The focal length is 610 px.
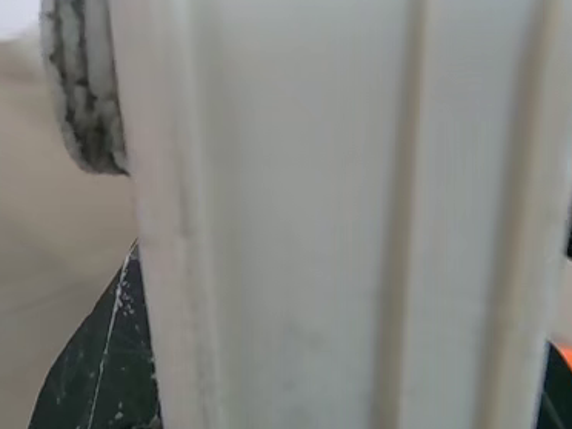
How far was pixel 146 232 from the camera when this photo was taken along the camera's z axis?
0.06 meters

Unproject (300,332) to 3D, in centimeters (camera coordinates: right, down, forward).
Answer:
(0.1, 1.1, 5.7)

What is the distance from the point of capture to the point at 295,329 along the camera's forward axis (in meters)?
0.06

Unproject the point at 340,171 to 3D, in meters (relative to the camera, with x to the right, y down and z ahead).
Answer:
(0.005, -0.004, 0.056)

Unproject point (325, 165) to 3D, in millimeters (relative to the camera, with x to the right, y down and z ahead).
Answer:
(3, -5, 56)

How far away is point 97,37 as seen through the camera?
0.186ft

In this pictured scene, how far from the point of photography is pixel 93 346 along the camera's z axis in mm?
66

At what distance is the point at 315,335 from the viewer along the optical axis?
0.187 feet

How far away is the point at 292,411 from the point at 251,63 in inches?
1.28

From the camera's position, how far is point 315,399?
0.190 ft

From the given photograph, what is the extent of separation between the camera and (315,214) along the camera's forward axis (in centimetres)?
5.6

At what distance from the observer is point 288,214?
0.06 metres

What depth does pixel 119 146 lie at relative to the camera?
0.06 meters
